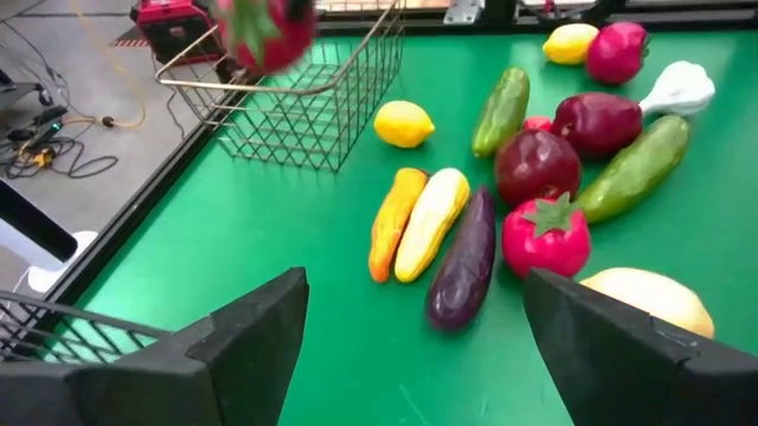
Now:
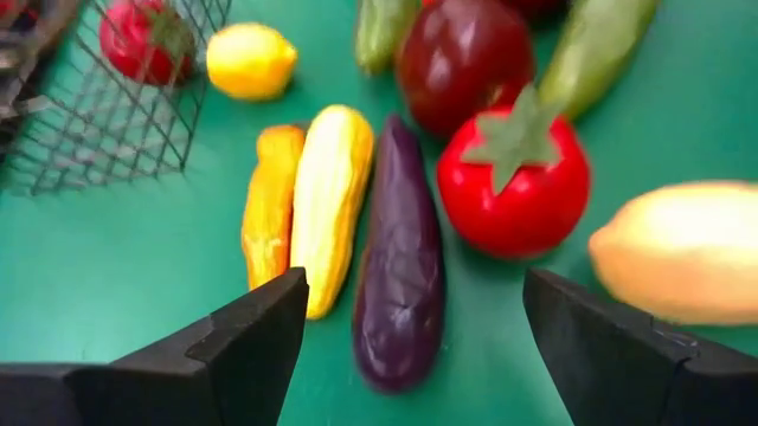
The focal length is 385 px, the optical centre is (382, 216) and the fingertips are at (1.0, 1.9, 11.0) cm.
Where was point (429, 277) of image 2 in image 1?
[482, 273]
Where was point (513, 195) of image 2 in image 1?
[542, 242]
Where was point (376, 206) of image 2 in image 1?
[462, 229]
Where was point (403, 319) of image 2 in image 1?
[462, 289]
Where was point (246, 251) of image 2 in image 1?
[375, 232]
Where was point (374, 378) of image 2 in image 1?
[434, 316]
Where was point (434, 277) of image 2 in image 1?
[485, 274]
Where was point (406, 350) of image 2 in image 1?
[459, 305]
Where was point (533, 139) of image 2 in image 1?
[562, 218]
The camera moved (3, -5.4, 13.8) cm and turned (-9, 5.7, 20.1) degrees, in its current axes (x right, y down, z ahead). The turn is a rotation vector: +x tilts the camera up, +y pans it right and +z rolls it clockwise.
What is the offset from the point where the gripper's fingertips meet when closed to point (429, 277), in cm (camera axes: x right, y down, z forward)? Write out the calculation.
Match in image 1: (482, 273)
Lens distortion: small
Without the rotation = (482, 273) rotated by (9, -5.7, -20.1) degrees = (445, 183)
Parallax in y = 183 - 277 = -94 px
Pixels from centre = 183 - 216 = -33 px
Depth = (focal length * move down - pixels from centre * move ahead) / parallax = (385 * (-5.4) - (-33) * 13.8) / (-94) = (-2079 - (-455.4)) / (-94) = -1623.6 / (-94) = 17.3 cm
Right of the camera = (x - centre x) * depth / focal length = (429 - 382) * 17.3 / 385 = 2.1 cm
Down from the camera = (y - centre y) * depth / focal length = (277 - 216) * 17.3 / 385 = 2.7 cm
Offset = (right, down, depth) - fingertips = (2.1, 2.7, 17.3) - (1.0, 1.9, 11.0) = (1.1, 0.8, 6.3) cm
Is that point where the fingertips would close? no
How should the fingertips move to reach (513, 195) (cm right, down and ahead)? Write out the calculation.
Match in image 1: (542, 242)
Lens distortion: small
Without the rotation = (542, 242) rotated by (9, -5.7, -20.1) degrees = (490, 134)
Parallax in y = 134 - 195 = -61 px
Pixels from centre = 134 - 216 = -82 px
Depth = (focal length * move down - pixels from centre * move ahead) / parallax = (385 * (-5.4) - (-82) * 13.8) / (-61) = (-2079 - (-1131.6)) / (-61) = -947.4 / (-61) = 15.5 cm
Right of the camera = (x - centre x) * depth / focal length = (513 - 382) * 15.5 / 385 = 5.3 cm
Down from the camera = (y - centre y) * depth / focal length = (195 - 216) * 15.5 / 385 = -0.8 cm
Offset = (right, down, depth) - fingertips = (5.3, -0.8, 15.5) - (1.0, 1.9, 11.0) = (4.3, -2.7, 4.5) cm
Is that point where the fingertips would close? no
